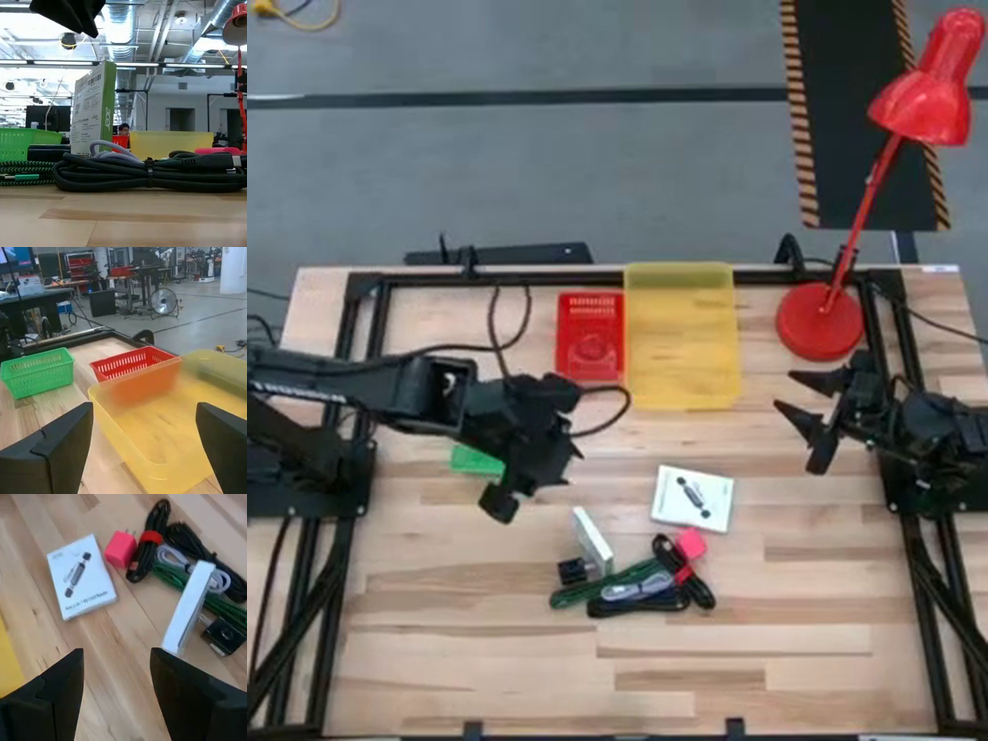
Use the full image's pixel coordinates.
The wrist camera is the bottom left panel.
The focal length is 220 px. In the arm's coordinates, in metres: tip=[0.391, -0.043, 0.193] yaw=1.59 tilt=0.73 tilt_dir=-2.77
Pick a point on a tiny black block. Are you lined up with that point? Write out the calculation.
Tiny black block: at (224, 634)
Where the gripper would land if lowered straight down: (152, 681)
Gap right in the picture ≈ 0.086 m
Gap up in the picture ≈ 0.047 m
Picture right, in the arm's axes = (cos(yaw), sin(yaw)) = (cos(1.59), sin(1.59)) = (-0.019, 1.000)
Picture up, in the arm's axes = (-sin(yaw), cos(yaw)) = (-1.000, -0.019)
Move = gap right * picture right + gap up * picture up = 0.086 * (-0.019, 1.000) + 0.047 * (-1.000, -0.019) = (-0.049, 0.085) m
Goal = tip + move = (0.391, -0.043) + (-0.049, 0.085) = (0.342, 0.042) m
Distance to move = sqrt((-0.049)^2 + 0.085^2) = 0.098 m
Lined up (within 0.02 m)? 0.098 >= 0.02, so no
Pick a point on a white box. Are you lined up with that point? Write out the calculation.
White box: at (187, 606)
Where the gripper would land if lowered straight down: (152, 681)
Gap right in the picture ≈ 0.043 m
Gap up in the picture ≈ 0.054 m
Picture right, in the arm's axes = (cos(yaw), sin(yaw)) = (cos(1.59), sin(1.59)) = (-0.019, 1.000)
Picture up, in the arm's axes = (-sin(yaw), cos(yaw)) = (-1.000, -0.019)
Move = gap right * picture right + gap up * picture up = 0.043 * (-0.019, 1.000) + 0.054 * (-1.000, -0.019) = (-0.055, 0.042) m
Goal = tip + move = (0.391, -0.043) + (-0.055, 0.042) = (0.336, -0.001) m
Distance to move = sqrt((-0.055)^2 + 0.042^2) = 0.069 m
Lined up (within 0.02 m)? 0.069 >= 0.02, so no
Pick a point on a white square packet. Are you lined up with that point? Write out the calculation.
White square packet: at (82, 576)
Where the gripper would land if lowered straight down: (152, 681)
Gap right in the picture ≈ -0.090 m
Gap up in the picture ≈ 0.155 m
Picture right, in the arm's axes = (cos(yaw), sin(yaw)) = (cos(1.59), sin(1.59)) = (-0.019, 1.000)
Picture up, in the arm's axes = (-sin(yaw), cos(yaw)) = (-1.000, -0.019)
Move = gap right * picture right + gap up * picture up = -0.090 * (-0.019, 1.000) + 0.155 * (-1.000, -0.019) = (-0.153, -0.093) m
Goal = tip + move = (0.391, -0.043) + (-0.153, -0.093) = (0.238, -0.136) m
Distance to move = sqrt((-0.153)^2 + (-0.093)^2) = 0.179 m
Lined up (within 0.02 m)? 0.179 >= 0.02, so no
